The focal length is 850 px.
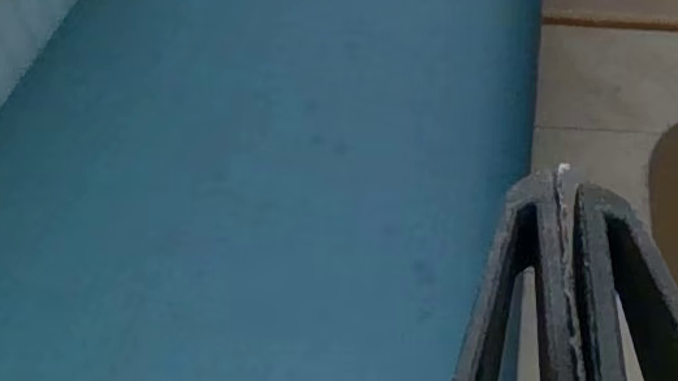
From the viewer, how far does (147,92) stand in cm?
87.4

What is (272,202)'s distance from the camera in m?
0.744

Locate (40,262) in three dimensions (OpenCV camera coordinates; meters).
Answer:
(-0.231, 0.058, 0.726)

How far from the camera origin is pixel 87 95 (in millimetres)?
881

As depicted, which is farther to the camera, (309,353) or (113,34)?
(113,34)

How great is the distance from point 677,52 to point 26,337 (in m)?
1.403

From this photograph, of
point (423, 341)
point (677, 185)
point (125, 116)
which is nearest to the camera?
point (423, 341)

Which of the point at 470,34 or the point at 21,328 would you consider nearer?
the point at 21,328

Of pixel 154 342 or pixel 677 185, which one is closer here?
pixel 154 342

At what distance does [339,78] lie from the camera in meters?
0.856

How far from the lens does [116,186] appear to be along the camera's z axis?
2.560ft

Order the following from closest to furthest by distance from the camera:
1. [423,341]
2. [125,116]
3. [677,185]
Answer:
1. [423,341]
2. [125,116]
3. [677,185]

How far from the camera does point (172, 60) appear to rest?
0.911 m

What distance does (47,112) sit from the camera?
870mm

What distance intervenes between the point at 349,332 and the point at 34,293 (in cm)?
25.0

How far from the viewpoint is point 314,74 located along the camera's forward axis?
2.846 feet

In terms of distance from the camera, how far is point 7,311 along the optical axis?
69.4 centimetres

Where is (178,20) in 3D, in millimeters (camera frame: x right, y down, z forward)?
(-163, -181, 962)

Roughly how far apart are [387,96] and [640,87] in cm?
93.9

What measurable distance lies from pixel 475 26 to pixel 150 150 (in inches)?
13.88

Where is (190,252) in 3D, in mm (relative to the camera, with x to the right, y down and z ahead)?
(-114, 50, 713)

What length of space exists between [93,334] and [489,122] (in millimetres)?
384

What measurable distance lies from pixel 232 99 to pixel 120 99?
0.108 meters
